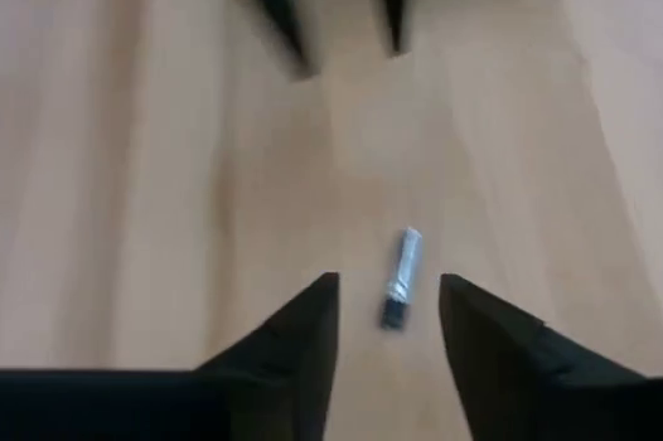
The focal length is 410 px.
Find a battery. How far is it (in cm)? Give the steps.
Location: (403, 277)
Edge pixels: (390, 329), (413, 230)
Size in pixels = sqrt((413 - 390)**2 + (329 - 230)**2) = 102 px
Real size ~ 4.6 cm
Distance from the camera = focal length * real size / size in pixels = 410 * 4.6 / 102 = 18.5 cm
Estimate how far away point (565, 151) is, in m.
0.205
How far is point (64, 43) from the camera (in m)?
0.219
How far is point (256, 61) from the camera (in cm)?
21.8
